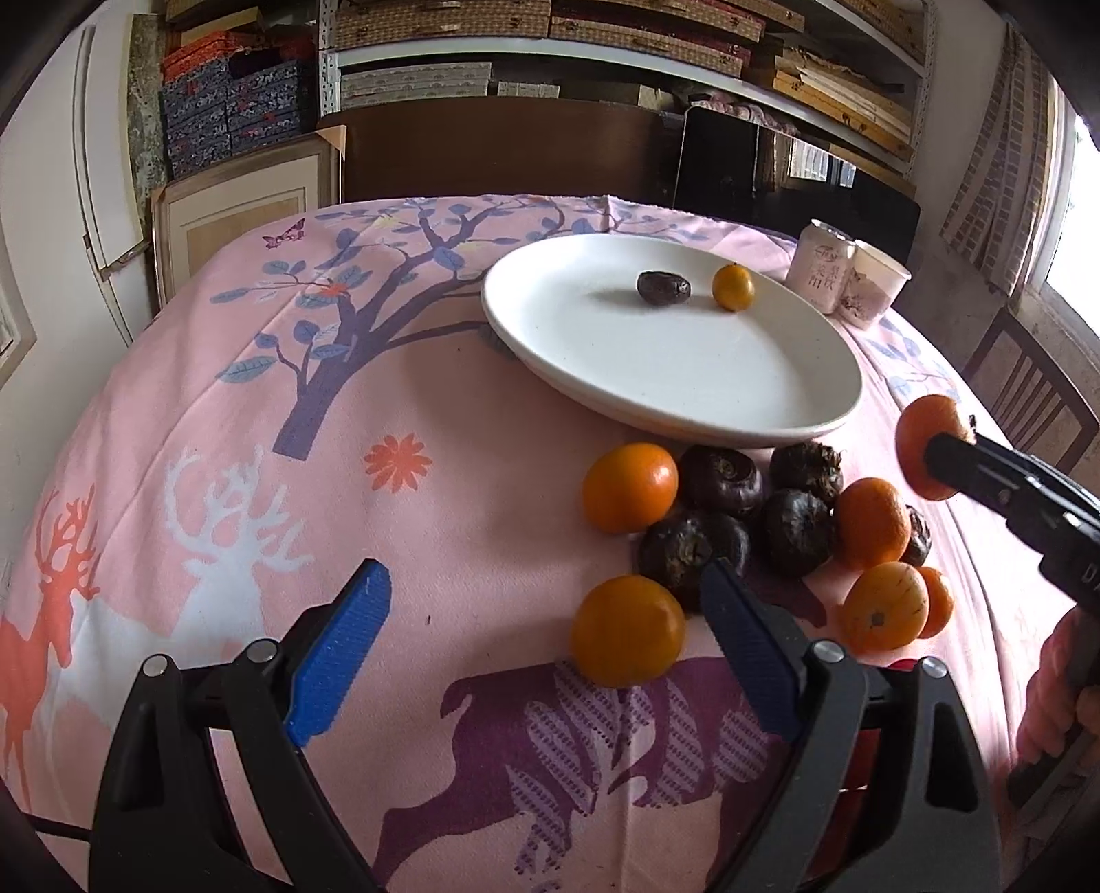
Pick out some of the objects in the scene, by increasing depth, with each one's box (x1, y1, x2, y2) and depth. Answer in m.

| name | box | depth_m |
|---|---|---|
| small orange fruit | [571, 575, 685, 688] | 0.116 |
| small orange fruit | [834, 478, 912, 571] | 0.145 |
| small orange fruit | [582, 443, 679, 534] | 0.153 |
| white plate | [483, 234, 862, 447] | 0.254 |
| small orange fruit | [712, 264, 755, 313] | 0.286 |
| paper cup | [837, 240, 912, 330] | 0.306 |
| black monitor | [674, 107, 921, 264] | 0.837 |

